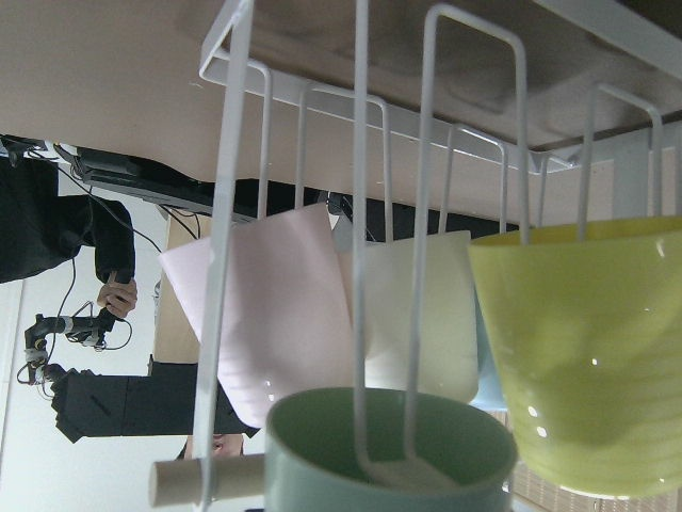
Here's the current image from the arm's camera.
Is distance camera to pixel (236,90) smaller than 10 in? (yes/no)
yes
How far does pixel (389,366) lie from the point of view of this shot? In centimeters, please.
Close to 22.8 cm.
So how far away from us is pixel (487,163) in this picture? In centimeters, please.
Its depth is about 37.3 cm.
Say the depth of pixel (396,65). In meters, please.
It's about 0.227 m away.
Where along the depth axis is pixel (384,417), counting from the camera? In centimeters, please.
Roughly 17.2 cm.
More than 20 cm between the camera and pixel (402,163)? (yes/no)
yes
